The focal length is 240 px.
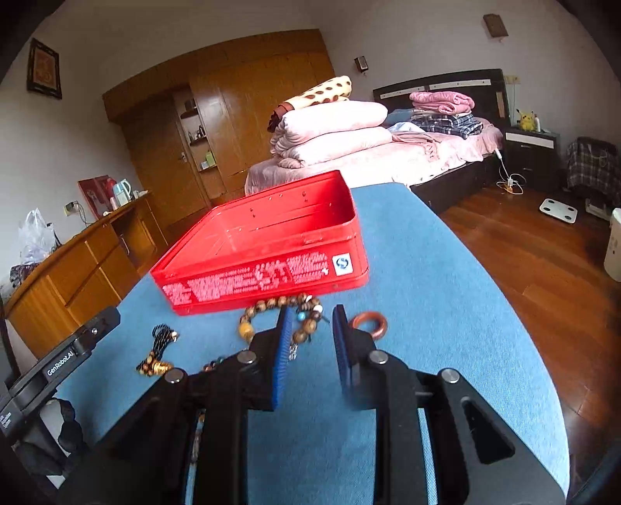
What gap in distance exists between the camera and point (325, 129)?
3.668 ft

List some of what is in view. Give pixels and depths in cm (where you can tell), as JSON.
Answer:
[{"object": "blue cloth", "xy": [446, 311], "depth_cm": 16.5}, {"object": "bead bracelet", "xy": [280, 317]}, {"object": "red tin", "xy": [264, 272], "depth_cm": 21.9}]

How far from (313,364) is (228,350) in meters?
0.084

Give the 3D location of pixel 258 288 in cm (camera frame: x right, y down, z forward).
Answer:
(-5.1, 3.3, 22.9)

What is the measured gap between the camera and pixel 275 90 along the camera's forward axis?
9.690 feet

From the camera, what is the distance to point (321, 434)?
0.113m

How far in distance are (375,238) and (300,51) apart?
13.476 feet

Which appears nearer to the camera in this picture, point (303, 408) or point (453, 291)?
point (303, 408)

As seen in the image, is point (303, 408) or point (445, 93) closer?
point (303, 408)

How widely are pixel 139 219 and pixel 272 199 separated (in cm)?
181.0

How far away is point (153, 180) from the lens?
3128mm

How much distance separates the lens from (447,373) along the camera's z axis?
63 millimetres

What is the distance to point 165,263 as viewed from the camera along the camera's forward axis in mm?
266

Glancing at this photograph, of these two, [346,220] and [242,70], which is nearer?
[346,220]

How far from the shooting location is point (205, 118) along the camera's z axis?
8.965 ft

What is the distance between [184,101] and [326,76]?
2298mm

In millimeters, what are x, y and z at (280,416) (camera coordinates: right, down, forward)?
(-21, 107, 131)

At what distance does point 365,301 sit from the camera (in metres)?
0.205
